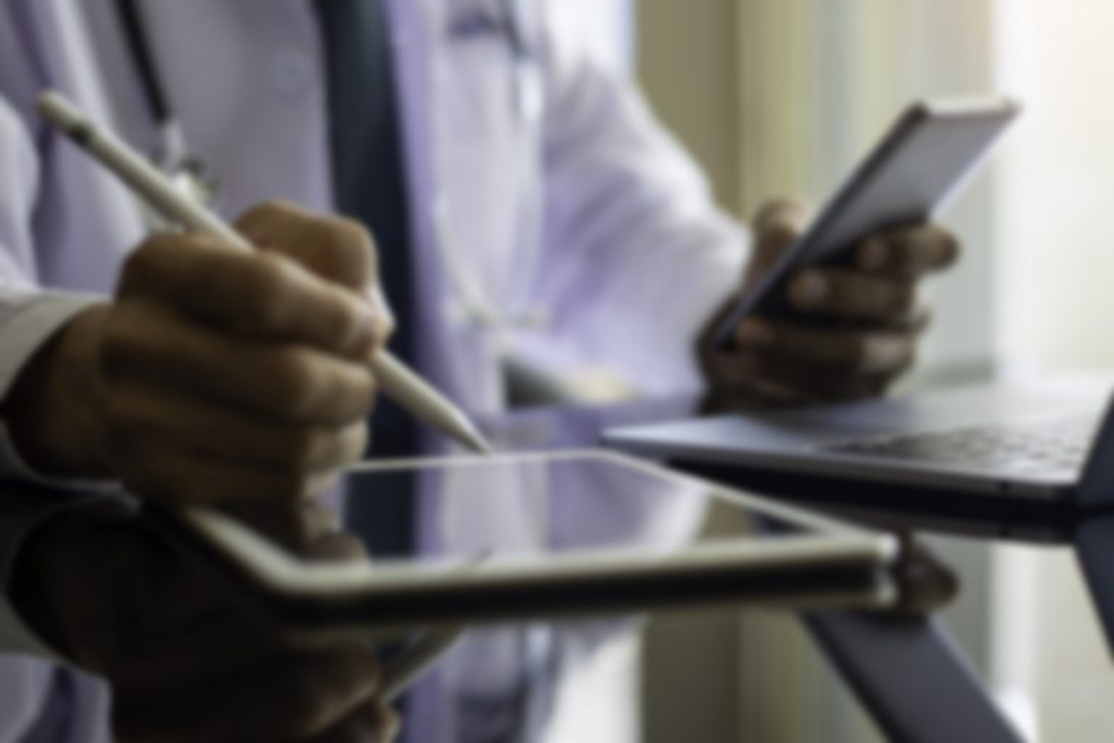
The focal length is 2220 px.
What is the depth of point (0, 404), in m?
1.016
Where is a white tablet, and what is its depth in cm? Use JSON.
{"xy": [551, 549], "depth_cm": 75.1}
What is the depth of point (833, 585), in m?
0.730
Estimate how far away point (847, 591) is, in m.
0.729
